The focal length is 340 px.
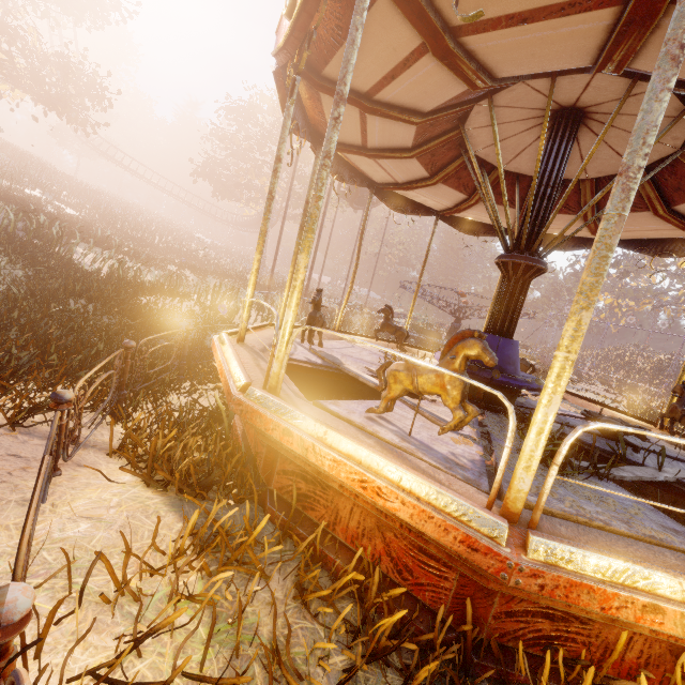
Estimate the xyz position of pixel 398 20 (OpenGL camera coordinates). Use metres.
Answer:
(0.49, 2.82, -3.01)

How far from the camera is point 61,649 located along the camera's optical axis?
1.58 metres

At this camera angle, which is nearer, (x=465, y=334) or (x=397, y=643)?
(x=397, y=643)

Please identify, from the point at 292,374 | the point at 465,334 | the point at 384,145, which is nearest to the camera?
the point at 465,334

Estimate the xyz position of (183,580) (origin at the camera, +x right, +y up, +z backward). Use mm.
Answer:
(-1017, -1524, -2191)

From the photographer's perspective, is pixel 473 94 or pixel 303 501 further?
pixel 473 94

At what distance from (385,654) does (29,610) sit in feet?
5.88

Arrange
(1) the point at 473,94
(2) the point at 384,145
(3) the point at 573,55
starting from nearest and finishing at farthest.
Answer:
(3) the point at 573,55
(1) the point at 473,94
(2) the point at 384,145

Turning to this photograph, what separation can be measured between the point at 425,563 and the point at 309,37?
429 centimetres

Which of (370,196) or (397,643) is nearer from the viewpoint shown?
(397,643)

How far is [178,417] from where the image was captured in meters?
5.33

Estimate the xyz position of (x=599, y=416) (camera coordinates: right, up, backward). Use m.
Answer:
(3.71, -1.07, -4.94)

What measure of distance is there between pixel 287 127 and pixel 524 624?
5.16 meters

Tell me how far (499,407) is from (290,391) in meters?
3.16

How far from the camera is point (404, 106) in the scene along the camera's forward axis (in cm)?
427

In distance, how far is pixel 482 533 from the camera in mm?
1702

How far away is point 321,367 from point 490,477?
2.74 meters

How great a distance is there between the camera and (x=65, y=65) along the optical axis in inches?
778

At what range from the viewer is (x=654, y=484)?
374cm

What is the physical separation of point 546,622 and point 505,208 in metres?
4.54

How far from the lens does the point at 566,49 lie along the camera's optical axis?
2.87 meters

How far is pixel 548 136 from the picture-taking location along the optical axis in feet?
15.9

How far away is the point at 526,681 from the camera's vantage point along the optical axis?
2.12 meters
